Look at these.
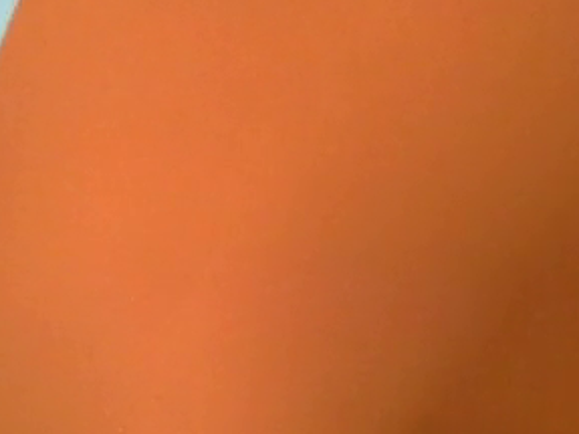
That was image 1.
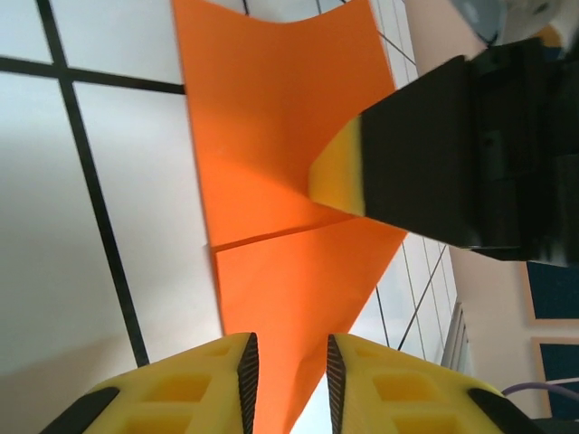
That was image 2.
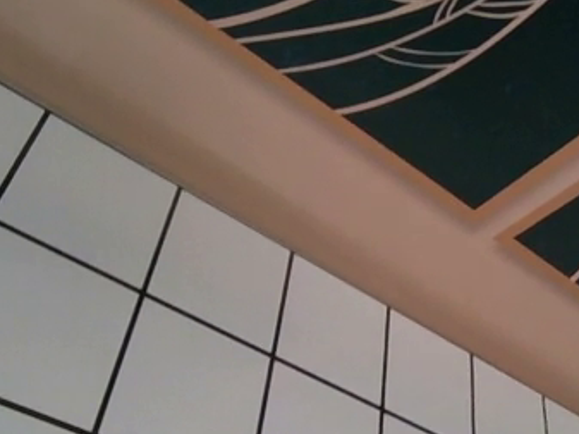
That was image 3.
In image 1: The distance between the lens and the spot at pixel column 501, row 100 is 8 cm.
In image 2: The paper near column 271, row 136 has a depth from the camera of 17 cm.
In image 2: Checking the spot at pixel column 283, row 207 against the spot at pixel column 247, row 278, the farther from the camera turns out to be the spot at pixel column 283, row 207.
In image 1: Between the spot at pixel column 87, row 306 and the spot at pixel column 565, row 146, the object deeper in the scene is the spot at pixel column 87, row 306.
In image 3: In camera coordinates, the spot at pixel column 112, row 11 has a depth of 44 cm.
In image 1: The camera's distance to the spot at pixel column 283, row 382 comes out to 10 cm.
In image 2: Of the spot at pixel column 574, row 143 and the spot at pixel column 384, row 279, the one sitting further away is the spot at pixel column 384, row 279.
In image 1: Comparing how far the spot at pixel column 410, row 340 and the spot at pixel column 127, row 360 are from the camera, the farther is the spot at pixel column 127, row 360.
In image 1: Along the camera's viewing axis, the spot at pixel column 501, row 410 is 8 cm out.
